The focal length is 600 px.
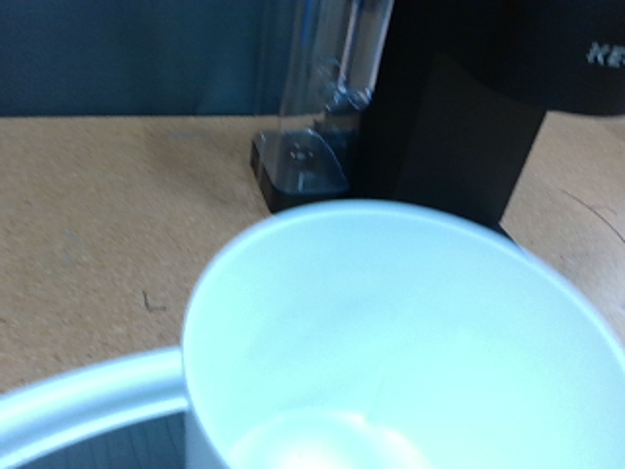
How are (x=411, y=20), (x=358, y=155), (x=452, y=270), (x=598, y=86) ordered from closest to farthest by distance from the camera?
(x=452, y=270), (x=598, y=86), (x=411, y=20), (x=358, y=155)

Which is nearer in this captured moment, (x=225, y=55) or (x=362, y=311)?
(x=362, y=311)

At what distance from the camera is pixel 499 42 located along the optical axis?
35.7 cm

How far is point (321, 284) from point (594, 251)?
0.541 m

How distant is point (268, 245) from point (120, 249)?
0.406 meters

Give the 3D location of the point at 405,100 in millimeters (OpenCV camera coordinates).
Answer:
(64, -103, 464)

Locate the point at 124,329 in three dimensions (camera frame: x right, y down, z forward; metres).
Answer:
(-0.139, 0.067, 0.421)

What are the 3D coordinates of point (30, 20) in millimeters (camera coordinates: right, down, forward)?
(-288, -210, 593)

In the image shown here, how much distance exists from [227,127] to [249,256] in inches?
23.34

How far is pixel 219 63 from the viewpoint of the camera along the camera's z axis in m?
0.682

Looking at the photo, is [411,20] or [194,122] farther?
[194,122]

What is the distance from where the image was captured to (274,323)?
5.12 inches

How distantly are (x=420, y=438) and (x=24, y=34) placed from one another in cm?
60.4

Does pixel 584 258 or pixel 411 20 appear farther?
pixel 584 258

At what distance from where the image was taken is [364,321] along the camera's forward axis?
0.462 ft

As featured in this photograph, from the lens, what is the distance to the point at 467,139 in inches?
18.53

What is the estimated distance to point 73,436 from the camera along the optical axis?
155 millimetres

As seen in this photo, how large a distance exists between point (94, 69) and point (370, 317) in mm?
592

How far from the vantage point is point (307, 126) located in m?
0.532

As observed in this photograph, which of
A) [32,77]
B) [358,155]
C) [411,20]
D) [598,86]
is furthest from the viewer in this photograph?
[32,77]

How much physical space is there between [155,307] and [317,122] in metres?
0.212

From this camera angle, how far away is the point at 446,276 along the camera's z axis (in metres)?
0.128

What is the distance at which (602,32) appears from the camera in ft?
1.065
